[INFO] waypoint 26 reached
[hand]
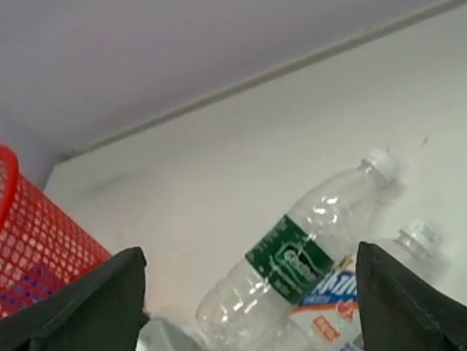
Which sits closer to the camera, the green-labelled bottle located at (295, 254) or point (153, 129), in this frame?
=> the green-labelled bottle located at (295, 254)
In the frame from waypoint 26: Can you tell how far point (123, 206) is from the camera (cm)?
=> 80.4 cm
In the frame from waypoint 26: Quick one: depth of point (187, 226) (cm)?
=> 68.7 cm
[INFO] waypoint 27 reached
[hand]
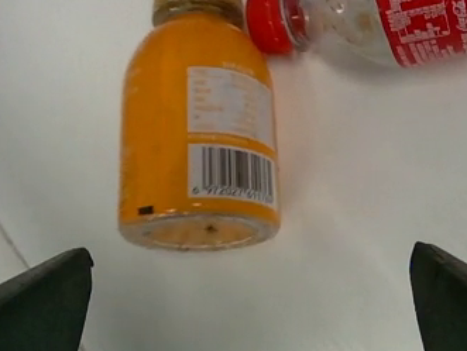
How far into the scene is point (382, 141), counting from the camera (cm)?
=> 23.6 cm
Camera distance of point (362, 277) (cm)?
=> 23.6 cm
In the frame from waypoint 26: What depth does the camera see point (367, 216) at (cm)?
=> 49.4 cm
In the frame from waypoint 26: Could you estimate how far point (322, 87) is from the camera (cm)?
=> 68.1 cm
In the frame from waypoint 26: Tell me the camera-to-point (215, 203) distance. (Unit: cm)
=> 67.7 cm
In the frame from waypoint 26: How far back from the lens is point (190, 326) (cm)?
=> 58.4 cm
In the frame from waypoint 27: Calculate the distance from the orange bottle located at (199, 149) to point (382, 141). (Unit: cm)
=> 8.6 cm
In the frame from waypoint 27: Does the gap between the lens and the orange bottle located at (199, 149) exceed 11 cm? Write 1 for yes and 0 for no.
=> 1
